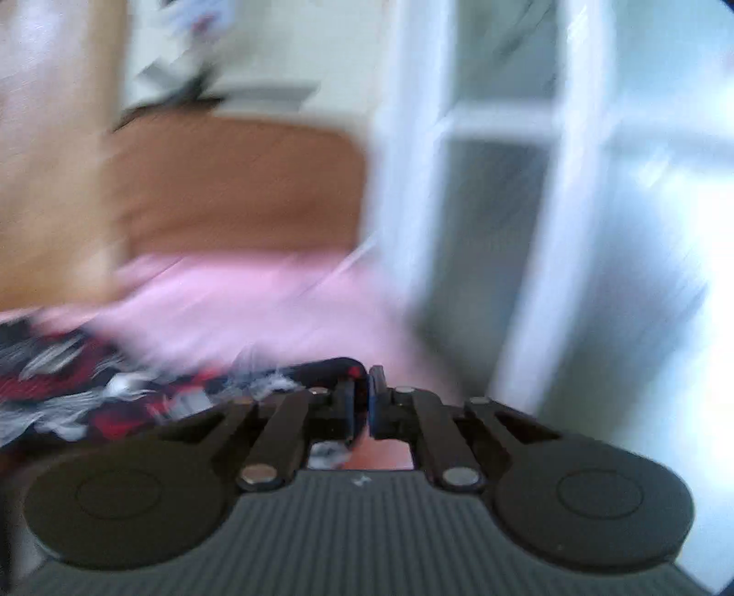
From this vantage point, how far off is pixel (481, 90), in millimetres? 288 millimetres
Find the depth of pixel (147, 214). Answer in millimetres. 273 millimetres
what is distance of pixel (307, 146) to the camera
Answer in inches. 12.5 inches
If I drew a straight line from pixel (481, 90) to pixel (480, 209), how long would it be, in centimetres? 13.0 centimetres
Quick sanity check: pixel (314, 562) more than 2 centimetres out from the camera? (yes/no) Yes
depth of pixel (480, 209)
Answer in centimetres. 33.7 centimetres
